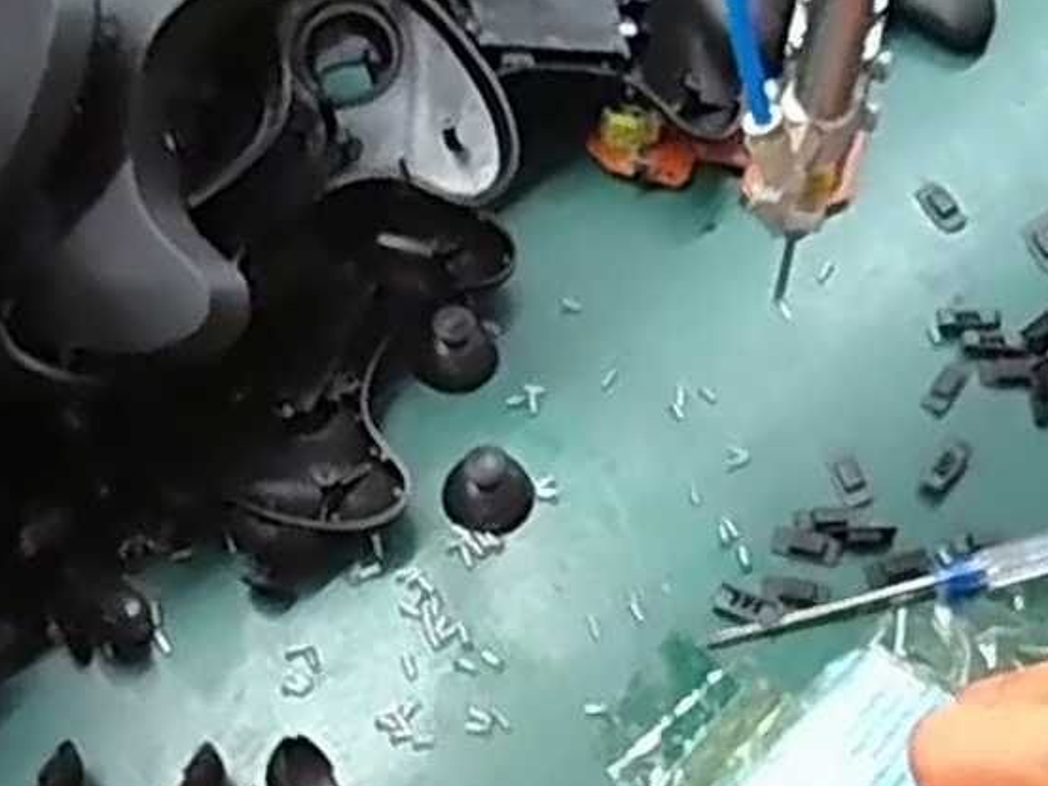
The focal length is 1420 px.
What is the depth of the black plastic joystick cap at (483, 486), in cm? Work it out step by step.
Endpoints: (441, 491), (536, 491)
True size ~ 2.8 cm
Size in the image = 536 - 441 = 95 px
Distance from the camera = focal length * true size / size in the image = 1420 * 2.8 / 95 = 41.9 cm
